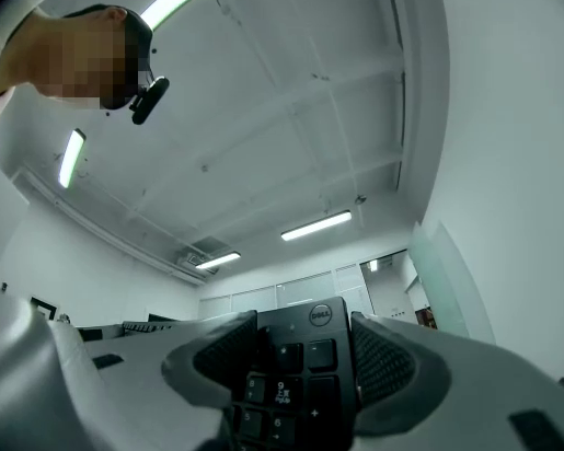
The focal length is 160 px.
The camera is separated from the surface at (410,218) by 2.54 meters.
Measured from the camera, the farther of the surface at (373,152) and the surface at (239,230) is the surface at (239,230).
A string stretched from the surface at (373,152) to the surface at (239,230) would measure 3.13 meters.
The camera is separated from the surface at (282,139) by 2.16 meters.
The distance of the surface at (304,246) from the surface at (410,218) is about 2.15 meters.
